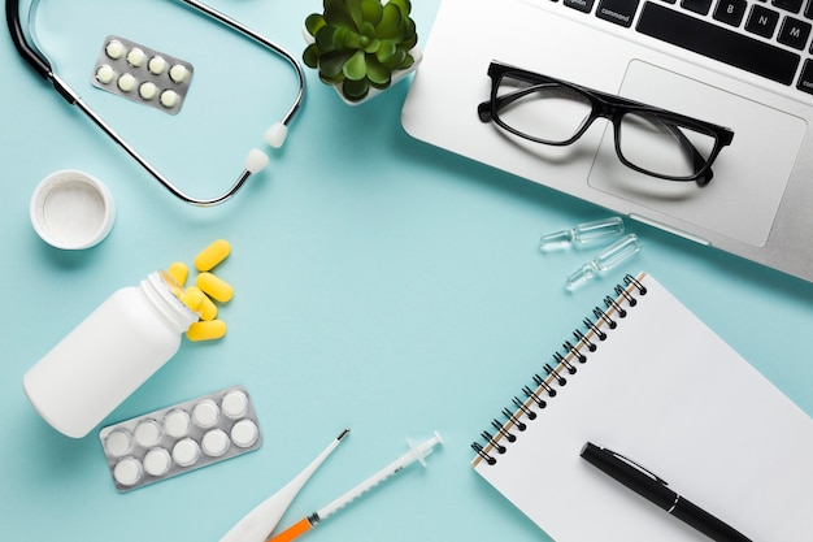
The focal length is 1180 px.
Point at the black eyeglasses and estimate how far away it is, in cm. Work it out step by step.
Pixel: (627, 117)
Edge pixels: (492, 91), (716, 156)
Span in pixels = √((716 - 492)² + (156 - 91)²) = 233 px
True span ≈ 13.0 cm
Distance = focal length × true span / span in pixels = 1180 × 13.0 / 233 = 65.8 cm
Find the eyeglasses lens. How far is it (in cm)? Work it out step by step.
Pixel: (664, 146)
Edge pixels: (617, 134), (708, 159)
Span in pixels = √((708 - 617)² + (159 - 134)²) = 94 px
True span ≈ 5.3 cm
Distance = focal length × true span / span in pixels = 1180 × 5.3 / 94 = 66.5 cm
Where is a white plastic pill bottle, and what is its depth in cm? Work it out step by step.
Pixel: (109, 355)
Edge pixels: (42, 416), (181, 289)
Span in pixels = √((181 - 42)² + (416 - 289)²) = 188 px
True span ≈ 10.4 cm
Distance = focal length × true span / span in pixels = 1180 × 10.4 / 188 = 65.3 cm
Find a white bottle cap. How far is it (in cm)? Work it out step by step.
Pixel: (72, 209)
Edge pixels: (31, 200), (114, 220)
Span in pixels = √((114 - 31)² + (220 - 200)²) = 85 px
True span ≈ 4.9 cm
Distance = focal length × true span / span in pixels = 1180 × 4.9 / 85 = 68.0 cm
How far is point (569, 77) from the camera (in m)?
0.659
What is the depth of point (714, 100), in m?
0.659
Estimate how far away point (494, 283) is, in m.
0.687
